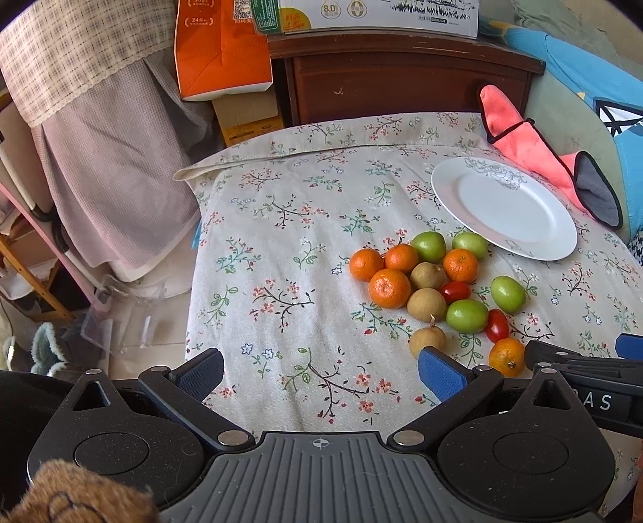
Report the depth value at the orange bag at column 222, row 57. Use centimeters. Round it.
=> 39 centimeters
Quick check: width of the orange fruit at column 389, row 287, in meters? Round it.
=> 0.03 meters
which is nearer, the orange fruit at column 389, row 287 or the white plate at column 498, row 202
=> The orange fruit
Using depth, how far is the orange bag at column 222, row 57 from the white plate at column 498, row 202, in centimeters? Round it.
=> 49 centimeters
